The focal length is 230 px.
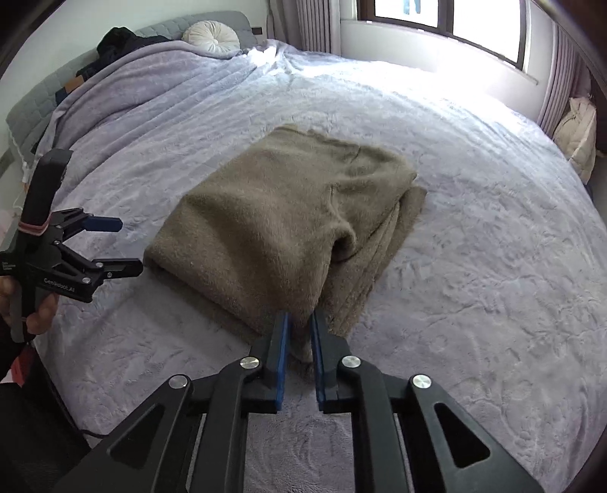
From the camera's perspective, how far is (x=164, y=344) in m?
0.163

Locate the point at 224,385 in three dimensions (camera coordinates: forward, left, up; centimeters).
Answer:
(6.4, 2.3, -4.1)

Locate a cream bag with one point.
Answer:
[576, 132]

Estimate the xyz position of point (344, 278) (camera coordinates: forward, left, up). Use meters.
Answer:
(0.162, -0.034, -0.015)

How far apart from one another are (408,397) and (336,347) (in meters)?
0.036

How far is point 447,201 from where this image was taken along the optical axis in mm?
236

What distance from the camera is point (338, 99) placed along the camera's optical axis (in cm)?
46.5

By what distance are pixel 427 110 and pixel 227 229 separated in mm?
573

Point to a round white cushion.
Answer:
(213, 36)

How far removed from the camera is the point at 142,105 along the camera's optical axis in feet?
1.758

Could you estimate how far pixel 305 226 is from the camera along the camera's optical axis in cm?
17.5

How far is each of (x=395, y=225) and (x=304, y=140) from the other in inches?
7.55

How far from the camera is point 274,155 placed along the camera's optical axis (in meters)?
0.253

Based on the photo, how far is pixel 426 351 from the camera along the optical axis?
0.142 metres

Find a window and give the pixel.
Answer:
(448, 22)

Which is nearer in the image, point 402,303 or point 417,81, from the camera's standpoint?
point 402,303

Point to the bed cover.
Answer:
(493, 247)

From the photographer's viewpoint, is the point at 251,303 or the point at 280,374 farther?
the point at 251,303

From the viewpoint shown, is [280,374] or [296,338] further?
[296,338]

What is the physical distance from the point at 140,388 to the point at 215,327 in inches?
3.58

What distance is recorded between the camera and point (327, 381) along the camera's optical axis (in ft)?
0.234
